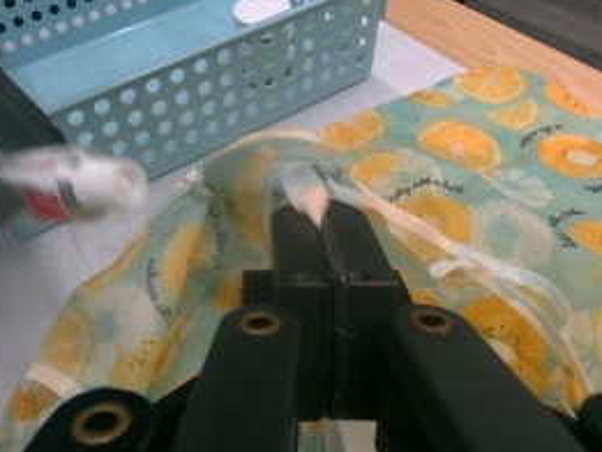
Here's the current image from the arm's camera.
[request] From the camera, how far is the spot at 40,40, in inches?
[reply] Depth: 15.8in.
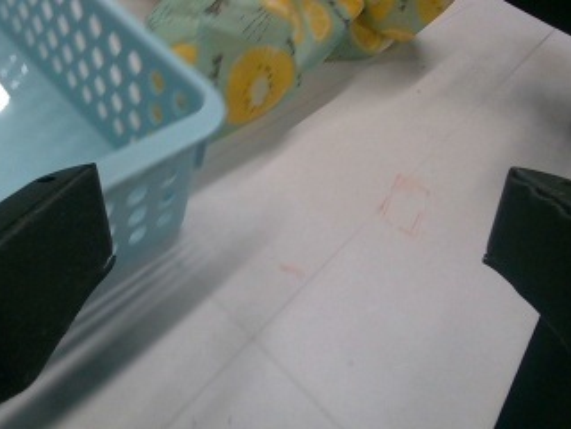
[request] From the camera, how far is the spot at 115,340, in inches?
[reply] Depth: 6.5in.
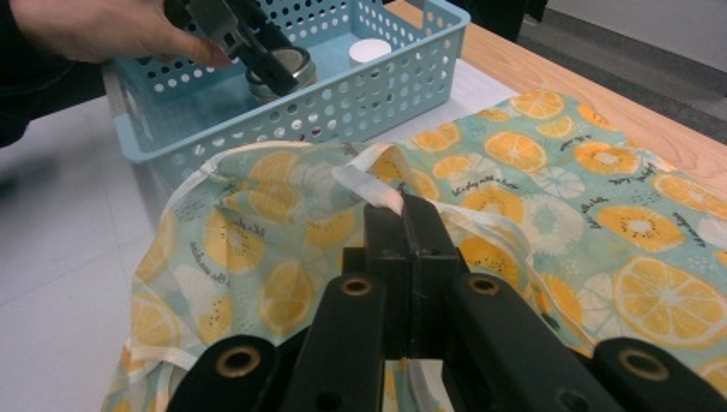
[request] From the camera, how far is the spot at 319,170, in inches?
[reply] Depth: 6.4in.
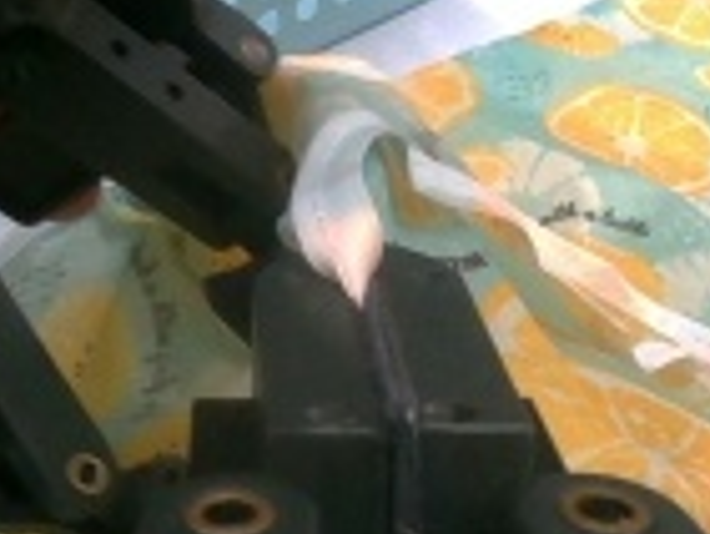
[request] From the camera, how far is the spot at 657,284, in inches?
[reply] Depth: 10.6in.
